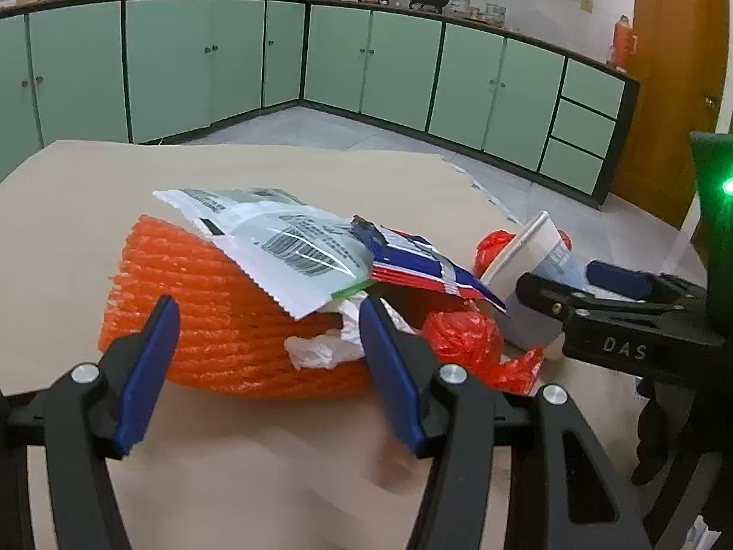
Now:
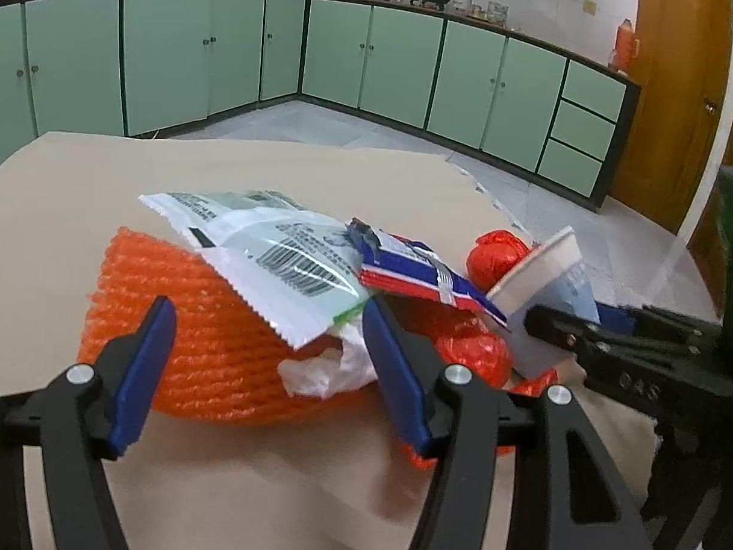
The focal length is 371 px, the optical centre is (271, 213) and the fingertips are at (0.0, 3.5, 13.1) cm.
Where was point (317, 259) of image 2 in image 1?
[317, 245]
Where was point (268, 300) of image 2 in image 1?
[274, 281]
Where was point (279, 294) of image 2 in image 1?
[283, 275]
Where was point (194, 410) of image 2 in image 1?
[210, 381]
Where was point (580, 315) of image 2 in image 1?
[566, 284]
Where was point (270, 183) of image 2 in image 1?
[274, 182]
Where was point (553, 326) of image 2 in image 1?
[540, 294]
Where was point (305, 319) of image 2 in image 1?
[307, 296]
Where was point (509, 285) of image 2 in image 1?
[502, 270]
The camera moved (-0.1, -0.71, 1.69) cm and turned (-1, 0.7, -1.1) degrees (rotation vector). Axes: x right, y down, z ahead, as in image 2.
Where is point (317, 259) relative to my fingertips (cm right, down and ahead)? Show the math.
Same point in image 1: (317, 245)
Lens distortion: small
With the camera's turn undone = (317, 245) rotated by (1, -0.7, 1.1) degrees = (312, 239)
Parallax in y = 239 - 259 = -20 px
Pixels from centre = 239 - 213 = 26 px
Depth = (focal length * move down - pixels from centre * move ahead) / parallax = (371 * (-0.71) - 26 * 1.69) / (-20) = (-263.41 - 43.94) / (-20) = -307.35 / (-20) = 15.4 cm
Right of the camera = (x - centre x) * depth / focal length = (317 - 271) * 15.4 / 371 = 1.9 cm
Down from the camera = (y - centre y) * depth / focal length = (259 - 213) * 15.4 / 371 = 1.9 cm
Offset = (right, down, depth) - fingertips = (1.9, 1.9, 15.4) - (0.0, 3.5, 13.1) = (1.9, -1.6, 2.3) cm
Between the fingers? no
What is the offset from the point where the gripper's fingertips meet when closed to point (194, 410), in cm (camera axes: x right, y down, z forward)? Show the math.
Same point in image 1: (210, 381)
Lens distortion: too large to triangulate
Depth ~ 11.7 cm
Right of the camera ~ -2.7 cm
Down from the camera ~ 7.0 cm
Offset = (right, down, depth) - fingertips = (-2.7, 7.0, 11.7) - (0.0, 3.5, 13.1) = (-2.7, 3.5, -1.4) cm
Between the fingers? no
